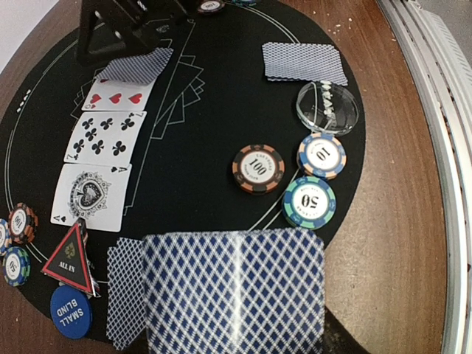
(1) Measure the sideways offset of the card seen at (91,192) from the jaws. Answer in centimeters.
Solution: Looks like 14.0 centimeters to the left.
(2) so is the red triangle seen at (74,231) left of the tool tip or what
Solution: Yes.
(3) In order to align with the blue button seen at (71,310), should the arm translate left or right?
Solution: Left, I think.
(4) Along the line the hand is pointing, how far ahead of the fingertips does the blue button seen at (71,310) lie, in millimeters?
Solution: Around 36 millimeters to go.
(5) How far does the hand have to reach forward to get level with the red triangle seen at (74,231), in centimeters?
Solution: 7.9 centimeters more.
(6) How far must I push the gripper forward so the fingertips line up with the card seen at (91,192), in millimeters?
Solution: 112 millimeters from the fingertips.
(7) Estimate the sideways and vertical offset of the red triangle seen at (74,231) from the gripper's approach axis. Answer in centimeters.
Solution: The gripper should go 14.4 centimeters to the left and 2.2 centimeters down.
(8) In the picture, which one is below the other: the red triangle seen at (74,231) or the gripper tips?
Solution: In the picture, the gripper tips are below the red triangle seen at (74,231).
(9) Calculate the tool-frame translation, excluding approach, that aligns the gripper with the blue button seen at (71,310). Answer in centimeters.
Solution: To center the blue button seen at (71,310) on the tool axis, the gripper moves 14.7 centimeters to the left and 7.6 centimeters down.
